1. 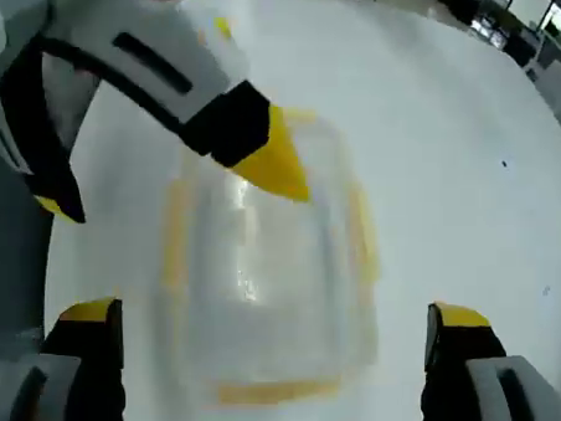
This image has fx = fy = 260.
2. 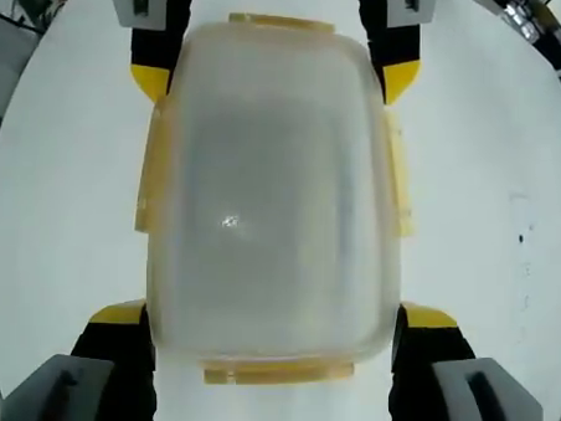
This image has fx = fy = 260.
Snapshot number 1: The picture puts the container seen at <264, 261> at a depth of 208 millimeters.
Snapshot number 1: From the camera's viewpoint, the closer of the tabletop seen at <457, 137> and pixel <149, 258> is pixel <149, 258>.
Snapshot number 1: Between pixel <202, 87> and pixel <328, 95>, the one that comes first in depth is pixel <202, 87>.
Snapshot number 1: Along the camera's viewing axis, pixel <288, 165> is 93 millimeters out.
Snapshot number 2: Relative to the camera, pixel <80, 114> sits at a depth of 163 millimeters.
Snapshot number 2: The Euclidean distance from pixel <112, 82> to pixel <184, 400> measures 258 millimeters.
